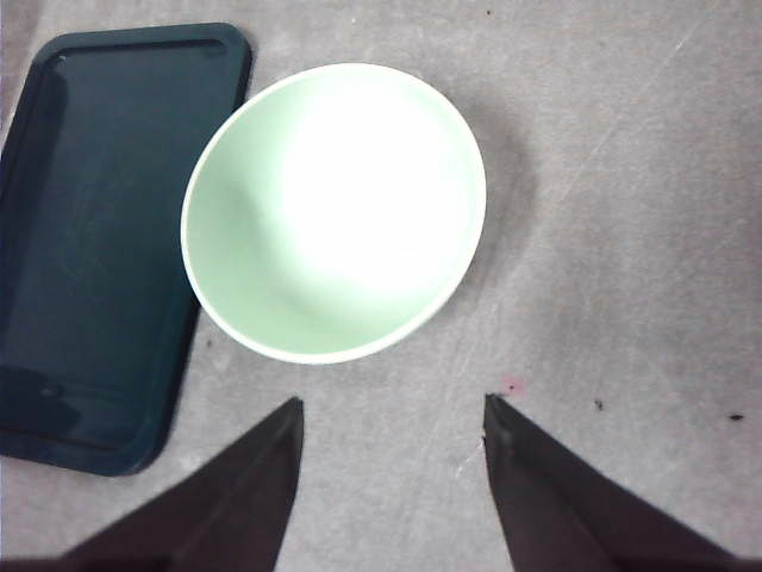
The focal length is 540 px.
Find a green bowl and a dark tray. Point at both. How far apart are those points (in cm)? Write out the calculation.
Green bowl: pixel (335, 205), depth ≈ 29.4 cm
Dark tray: pixel (120, 110), depth ≈ 33.9 cm
Offset across the image ≈ 15.3 cm
Depth offset = 33.9 - 29.4 = 4.5 cm
Total distance = √(offset across the image² + depth offset²) = √(15.3² + 4.5²) = 15.9 cm
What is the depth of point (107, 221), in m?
0.32
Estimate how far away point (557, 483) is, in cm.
8.5
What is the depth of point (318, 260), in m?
0.29
